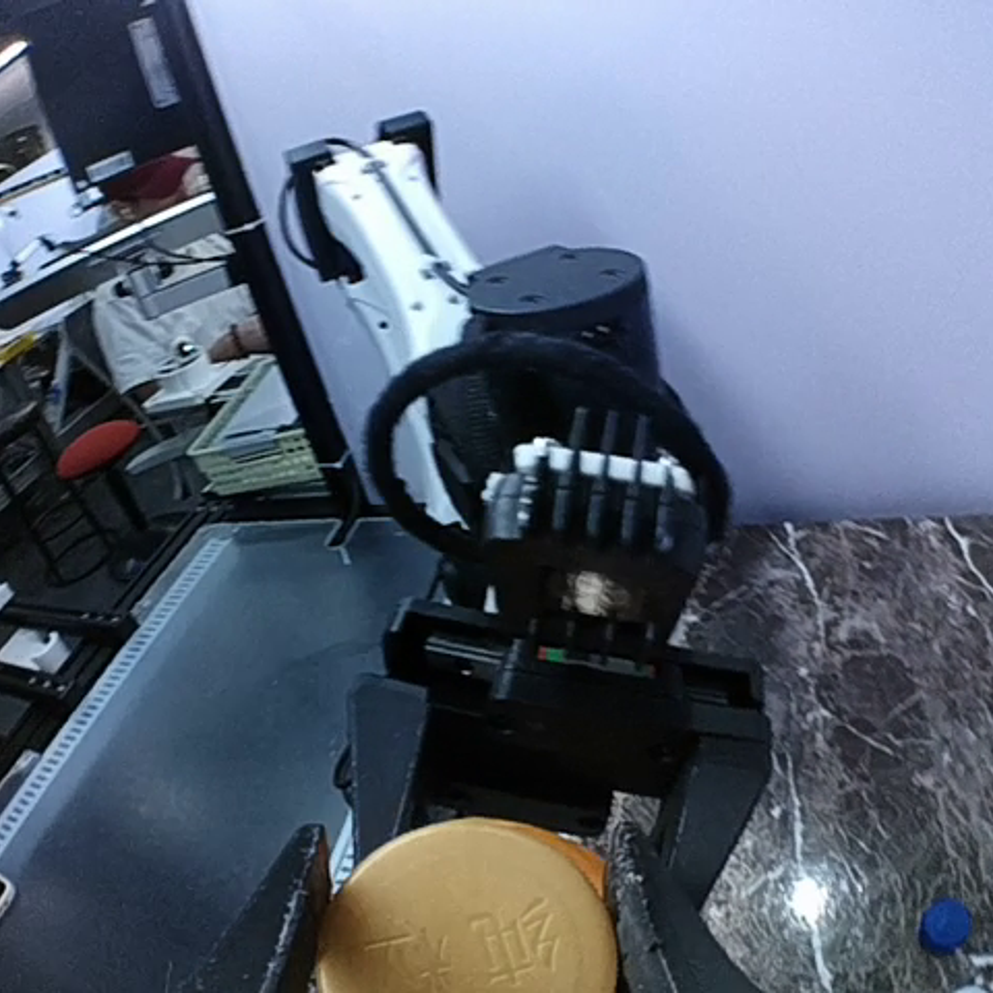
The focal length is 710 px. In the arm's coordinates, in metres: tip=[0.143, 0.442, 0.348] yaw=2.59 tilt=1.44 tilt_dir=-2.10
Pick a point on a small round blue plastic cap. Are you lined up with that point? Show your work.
Small round blue plastic cap: pixel (946, 925)
Where the gripper would land if it went straight down: below the image
Error right in the image: about 0.208 m
Error up in the image: about 0.059 m
Image right, in the arm's axes = (cos(yaw), sin(yaw)) = (cos(2.59), sin(2.59)) = (-0.852, 0.524)
Image up, in the arm's axes = (-sin(yaw), cos(yaw)) = (-0.524, -0.852)
Move = error right * image right + error up * image up = 0.208 * (-0.852, 0.524) + 0.059 * (-0.524, -0.852) = (-0.208, 0.059) m
Goal = tip + move = (0.143, 0.442) + (-0.208, 0.059) = (-0.065, 0.501) m
Distance to move = sqrt((-0.208)^2 + 0.059^2) = 0.216 m
Lined up (within 0.02 m)? 0.216 >= 0.02, so no
